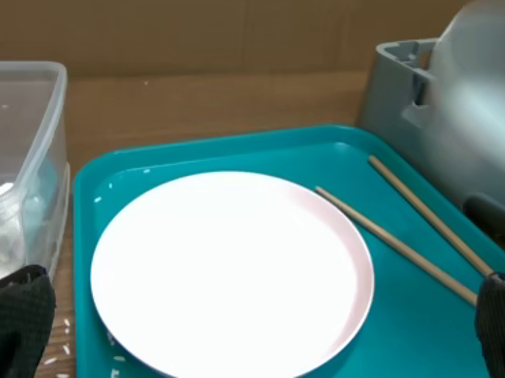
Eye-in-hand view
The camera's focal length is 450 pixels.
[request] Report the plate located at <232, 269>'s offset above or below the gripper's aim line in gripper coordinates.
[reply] down 152 mm
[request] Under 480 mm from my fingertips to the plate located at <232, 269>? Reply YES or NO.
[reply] YES
